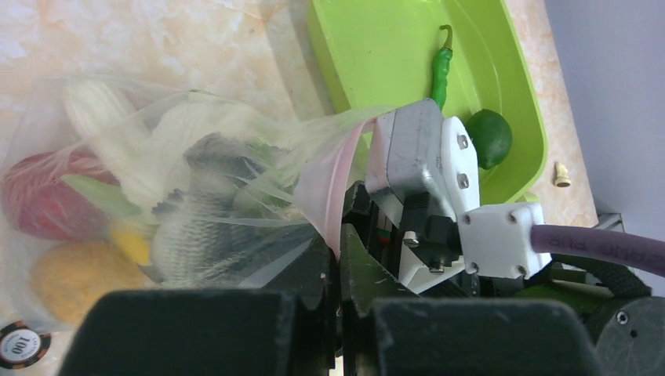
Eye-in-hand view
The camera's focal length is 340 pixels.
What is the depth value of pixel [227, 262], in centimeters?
18.9 cm
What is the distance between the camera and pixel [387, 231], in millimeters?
165 mm
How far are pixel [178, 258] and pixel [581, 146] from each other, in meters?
0.780 m
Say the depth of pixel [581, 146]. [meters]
0.687 m
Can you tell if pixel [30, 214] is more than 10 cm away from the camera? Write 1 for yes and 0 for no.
1
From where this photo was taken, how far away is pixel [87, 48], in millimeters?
321 mm
